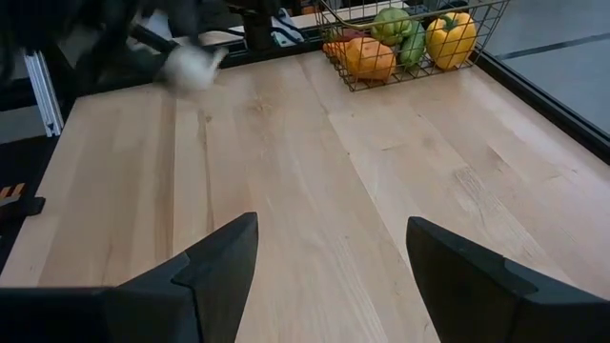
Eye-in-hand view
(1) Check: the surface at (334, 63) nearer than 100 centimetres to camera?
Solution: yep
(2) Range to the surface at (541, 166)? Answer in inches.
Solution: The camera is 15.4 inches from the surface at (541, 166).
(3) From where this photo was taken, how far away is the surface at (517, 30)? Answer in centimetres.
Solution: 245.1 centimetres or so.
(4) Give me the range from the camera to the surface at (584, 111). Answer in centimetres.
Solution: Approximately 173.1 centimetres.
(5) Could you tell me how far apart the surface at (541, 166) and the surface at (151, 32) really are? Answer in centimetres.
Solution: My estimate is 64.3 centimetres.
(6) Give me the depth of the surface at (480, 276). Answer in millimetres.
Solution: 68 millimetres.
